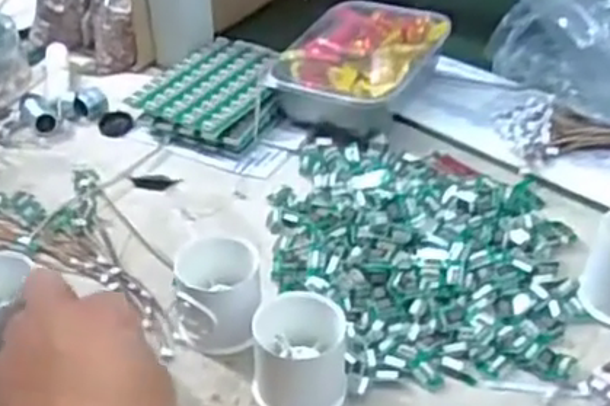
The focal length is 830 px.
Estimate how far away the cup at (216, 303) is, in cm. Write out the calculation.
Endpoints: (215, 235), (215, 355)
Actual span ≈ 7.3 cm
Span in pixels = 355 - 235 = 120 px
Depth = focal length × actual span / span in pixels = 830 × 7.3 / 120 = 50.5 cm
